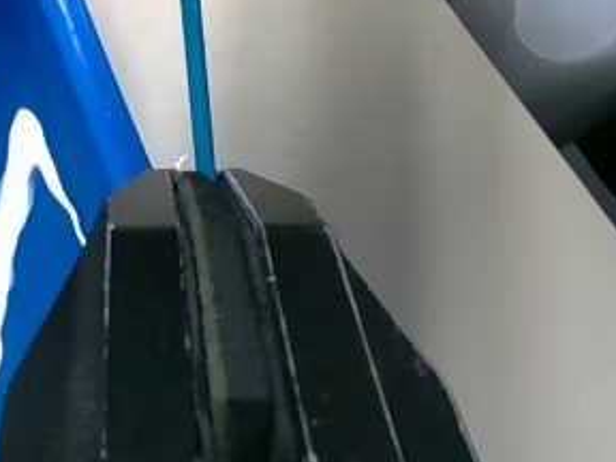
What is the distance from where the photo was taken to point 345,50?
27.7cm

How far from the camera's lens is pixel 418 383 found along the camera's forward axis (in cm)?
6.7

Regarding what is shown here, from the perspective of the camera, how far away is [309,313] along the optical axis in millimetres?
68

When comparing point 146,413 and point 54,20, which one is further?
point 54,20

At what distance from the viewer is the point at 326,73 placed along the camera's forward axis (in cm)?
27.1

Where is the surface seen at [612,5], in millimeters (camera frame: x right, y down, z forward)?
(138, -104, 401)

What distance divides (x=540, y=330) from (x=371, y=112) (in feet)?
0.264

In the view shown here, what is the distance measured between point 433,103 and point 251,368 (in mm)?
221

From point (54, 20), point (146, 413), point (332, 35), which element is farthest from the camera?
point (332, 35)

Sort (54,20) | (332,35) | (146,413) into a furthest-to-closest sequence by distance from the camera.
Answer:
(332,35) > (54,20) > (146,413)

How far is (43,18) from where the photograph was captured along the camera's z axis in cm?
23.6

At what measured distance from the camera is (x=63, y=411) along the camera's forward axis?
59 mm

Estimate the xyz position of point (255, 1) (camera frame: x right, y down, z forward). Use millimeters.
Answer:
(-18, -76, 277)

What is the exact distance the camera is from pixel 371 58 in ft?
0.911

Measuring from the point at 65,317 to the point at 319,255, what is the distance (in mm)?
22

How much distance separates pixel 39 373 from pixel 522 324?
0.646 ft

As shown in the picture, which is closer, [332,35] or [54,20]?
[54,20]

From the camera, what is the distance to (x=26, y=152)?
22.8 cm

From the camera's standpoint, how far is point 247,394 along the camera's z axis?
62 millimetres

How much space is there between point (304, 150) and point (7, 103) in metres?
0.089

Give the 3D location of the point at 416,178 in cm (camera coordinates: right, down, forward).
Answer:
(3.1, -1.6, 26.1)

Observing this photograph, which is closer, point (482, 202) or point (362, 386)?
point (362, 386)

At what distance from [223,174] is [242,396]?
29mm
